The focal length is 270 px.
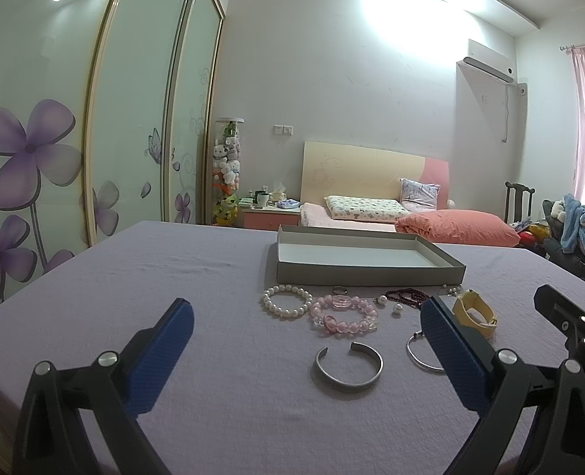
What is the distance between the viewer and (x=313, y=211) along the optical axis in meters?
2.133

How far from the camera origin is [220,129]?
6.969ft

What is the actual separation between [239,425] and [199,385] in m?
0.052

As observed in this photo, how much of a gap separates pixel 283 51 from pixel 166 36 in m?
1.239

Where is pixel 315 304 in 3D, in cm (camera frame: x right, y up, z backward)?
(2.8, -8.2, -32.9)

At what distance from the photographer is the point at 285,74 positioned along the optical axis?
6.835ft

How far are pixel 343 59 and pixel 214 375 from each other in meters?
2.559

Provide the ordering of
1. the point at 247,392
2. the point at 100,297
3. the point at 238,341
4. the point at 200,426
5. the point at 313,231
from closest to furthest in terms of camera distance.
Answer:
the point at 200,426 < the point at 247,392 < the point at 238,341 < the point at 100,297 < the point at 313,231

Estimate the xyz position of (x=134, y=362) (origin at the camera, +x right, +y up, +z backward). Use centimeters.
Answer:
(-4.7, -3.7, -6.5)

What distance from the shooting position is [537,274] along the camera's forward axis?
43.9 centimetres

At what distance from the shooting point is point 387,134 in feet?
7.358

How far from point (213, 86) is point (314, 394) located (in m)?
2.496

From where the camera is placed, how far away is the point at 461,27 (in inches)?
73.15

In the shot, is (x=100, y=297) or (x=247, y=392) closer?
(x=247, y=392)

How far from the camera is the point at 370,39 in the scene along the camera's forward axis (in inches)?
77.72

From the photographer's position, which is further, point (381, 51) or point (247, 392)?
point (381, 51)

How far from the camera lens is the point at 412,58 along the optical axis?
201.9 cm

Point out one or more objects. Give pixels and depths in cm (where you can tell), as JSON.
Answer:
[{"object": "thin silver bangle", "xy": [421, 350]}, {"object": "grey tray", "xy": [367, 277], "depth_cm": 39.4}, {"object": "pink bead bracelet", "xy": [343, 312]}, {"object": "pearl bracelet", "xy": [285, 301]}, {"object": "silver cuff", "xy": [348, 368], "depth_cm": 23.0}, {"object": "yellow watch", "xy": [474, 312]}]
